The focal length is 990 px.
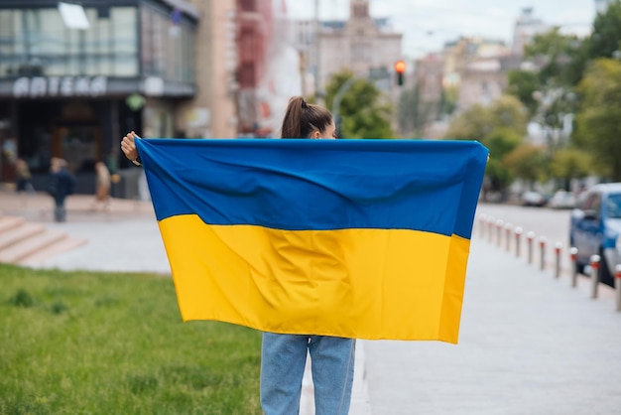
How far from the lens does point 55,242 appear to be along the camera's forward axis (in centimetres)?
2152

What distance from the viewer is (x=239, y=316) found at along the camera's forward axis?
4.75 meters

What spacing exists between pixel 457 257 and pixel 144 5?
1476 inches

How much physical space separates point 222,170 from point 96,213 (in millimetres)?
28863

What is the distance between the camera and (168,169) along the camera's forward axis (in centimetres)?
488

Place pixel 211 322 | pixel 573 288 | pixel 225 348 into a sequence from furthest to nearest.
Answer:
1. pixel 573 288
2. pixel 211 322
3. pixel 225 348

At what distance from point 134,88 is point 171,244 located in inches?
1410

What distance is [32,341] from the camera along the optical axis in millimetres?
8719

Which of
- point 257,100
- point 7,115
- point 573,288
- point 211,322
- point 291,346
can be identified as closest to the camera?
point 291,346

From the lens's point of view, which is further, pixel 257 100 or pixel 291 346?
pixel 257 100

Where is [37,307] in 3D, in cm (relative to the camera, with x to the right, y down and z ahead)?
(-305, 111, 1105)

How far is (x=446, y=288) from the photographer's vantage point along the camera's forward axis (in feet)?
15.6

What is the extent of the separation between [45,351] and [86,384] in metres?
1.37

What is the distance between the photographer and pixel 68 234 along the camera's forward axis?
79.6ft

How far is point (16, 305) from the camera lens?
1127 cm

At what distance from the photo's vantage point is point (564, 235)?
3238cm

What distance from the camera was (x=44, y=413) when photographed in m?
6.12

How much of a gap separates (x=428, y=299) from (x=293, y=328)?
70 cm

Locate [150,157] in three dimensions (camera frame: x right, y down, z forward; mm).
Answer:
(-792, -248, 4891)

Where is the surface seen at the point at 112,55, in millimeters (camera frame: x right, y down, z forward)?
(-8065, -6205, 40312)

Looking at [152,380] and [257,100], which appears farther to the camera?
[257,100]

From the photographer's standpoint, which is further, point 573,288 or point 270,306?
point 573,288

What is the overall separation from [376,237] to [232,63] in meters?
45.5
